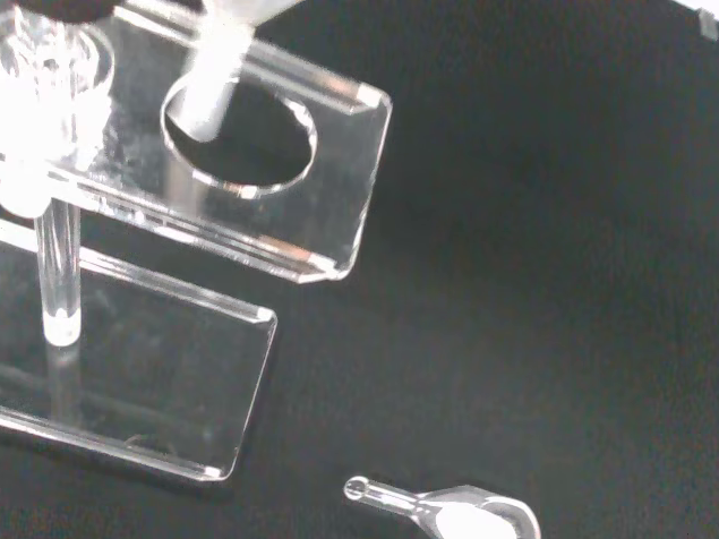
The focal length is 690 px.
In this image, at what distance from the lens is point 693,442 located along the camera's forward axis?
44.2cm

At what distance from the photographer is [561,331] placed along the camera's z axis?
1.484ft

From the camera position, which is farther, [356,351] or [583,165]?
[583,165]

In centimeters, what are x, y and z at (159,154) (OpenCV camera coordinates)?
(-5.5, -3.2, 19.3)

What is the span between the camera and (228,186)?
0.19 metres

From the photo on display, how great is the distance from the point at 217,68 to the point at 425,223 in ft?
0.86

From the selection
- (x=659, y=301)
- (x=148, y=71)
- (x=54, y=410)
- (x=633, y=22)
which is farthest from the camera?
(x=633, y=22)

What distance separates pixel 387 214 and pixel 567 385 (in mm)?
157

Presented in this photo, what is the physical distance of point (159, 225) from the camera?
7.43 inches

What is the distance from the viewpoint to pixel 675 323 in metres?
0.49

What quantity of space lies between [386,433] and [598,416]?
5.59 inches

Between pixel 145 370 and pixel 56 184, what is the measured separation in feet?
0.60

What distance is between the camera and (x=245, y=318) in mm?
383

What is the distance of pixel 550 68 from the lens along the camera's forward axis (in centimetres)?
59.4

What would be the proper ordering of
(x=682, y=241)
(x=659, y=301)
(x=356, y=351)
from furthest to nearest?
1. (x=682, y=241)
2. (x=659, y=301)
3. (x=356, y=351)

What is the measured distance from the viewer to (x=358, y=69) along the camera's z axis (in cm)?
51.6

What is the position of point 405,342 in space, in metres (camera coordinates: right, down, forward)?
(0.028, 0.043, 0.410)

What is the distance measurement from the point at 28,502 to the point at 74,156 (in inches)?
7.56

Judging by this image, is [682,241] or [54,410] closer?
[54,410]

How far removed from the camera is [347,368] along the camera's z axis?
0.39 m

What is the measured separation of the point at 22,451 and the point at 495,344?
0.27 m

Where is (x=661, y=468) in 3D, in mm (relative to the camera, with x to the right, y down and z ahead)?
(184, 121, 424)
